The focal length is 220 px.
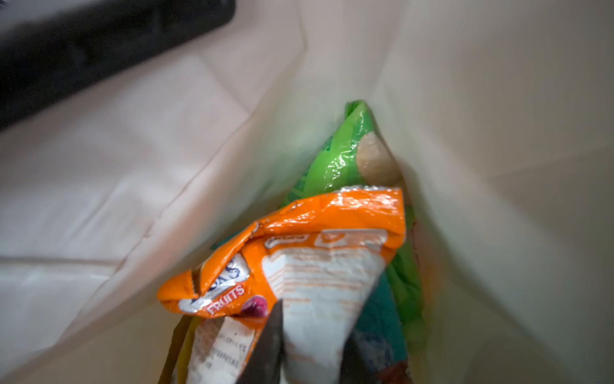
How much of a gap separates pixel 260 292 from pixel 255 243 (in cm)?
2.2

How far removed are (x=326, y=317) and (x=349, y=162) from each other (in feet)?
0.304

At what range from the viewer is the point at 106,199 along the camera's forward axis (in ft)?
0.205

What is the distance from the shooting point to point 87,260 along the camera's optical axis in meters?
0.069

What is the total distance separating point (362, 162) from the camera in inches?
5.59

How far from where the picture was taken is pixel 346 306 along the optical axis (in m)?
0.075

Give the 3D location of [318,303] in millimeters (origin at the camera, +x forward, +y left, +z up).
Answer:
(75, -4, -36)

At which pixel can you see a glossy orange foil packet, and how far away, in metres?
(331, 226), 0.095 metres

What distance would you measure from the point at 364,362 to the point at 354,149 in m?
0.106

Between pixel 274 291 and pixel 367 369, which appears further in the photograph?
pixel 274 291

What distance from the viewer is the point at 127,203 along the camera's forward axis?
0.225 ft

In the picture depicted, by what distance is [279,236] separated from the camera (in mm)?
98

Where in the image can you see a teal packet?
[375, 310]

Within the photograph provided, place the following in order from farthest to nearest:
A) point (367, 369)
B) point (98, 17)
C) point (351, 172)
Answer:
point (351, 172) > point (367, 369) > point (98, 17)

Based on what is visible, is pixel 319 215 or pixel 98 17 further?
pixel 319 215

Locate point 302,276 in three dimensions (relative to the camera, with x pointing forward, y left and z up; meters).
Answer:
(0.081, 0.002, -0.029)

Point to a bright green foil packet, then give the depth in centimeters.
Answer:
(339, 159), 14.3 centimeters

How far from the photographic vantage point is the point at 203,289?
4.05 inches

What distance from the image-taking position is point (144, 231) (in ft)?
0.261

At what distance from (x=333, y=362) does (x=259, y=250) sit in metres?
0.049
